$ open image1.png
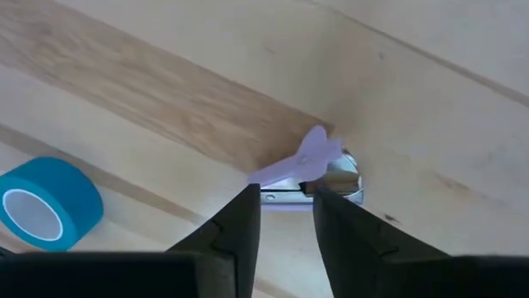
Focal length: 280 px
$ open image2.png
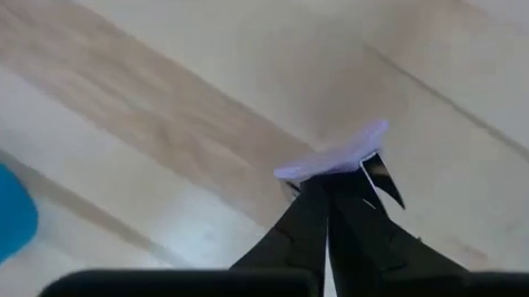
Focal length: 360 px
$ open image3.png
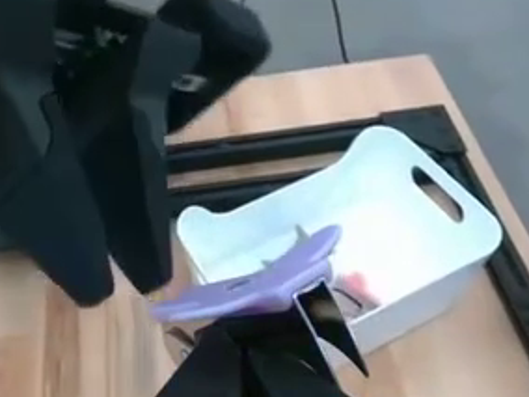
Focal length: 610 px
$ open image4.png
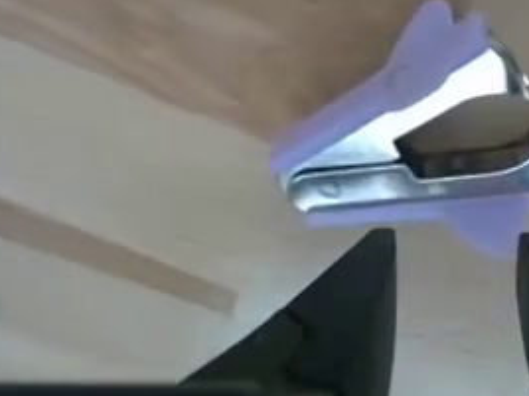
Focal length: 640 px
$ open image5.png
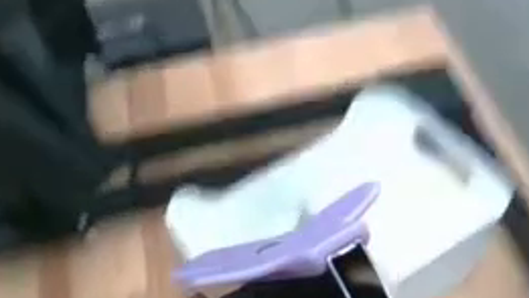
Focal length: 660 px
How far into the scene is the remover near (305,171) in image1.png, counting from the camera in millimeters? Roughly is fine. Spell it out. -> One hundred twenty-six millimetres
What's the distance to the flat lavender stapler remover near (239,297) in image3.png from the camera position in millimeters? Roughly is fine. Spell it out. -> One hundred two millimetres
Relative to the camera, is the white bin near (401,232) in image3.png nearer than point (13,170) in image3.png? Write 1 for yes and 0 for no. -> 0
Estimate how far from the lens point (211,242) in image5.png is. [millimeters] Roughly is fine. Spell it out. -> Four hundred fifty-three millimetres
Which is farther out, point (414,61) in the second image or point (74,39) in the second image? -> Point (74,39) in the second image
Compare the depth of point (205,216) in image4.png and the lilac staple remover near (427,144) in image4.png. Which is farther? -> Point (205,216) in image4.png
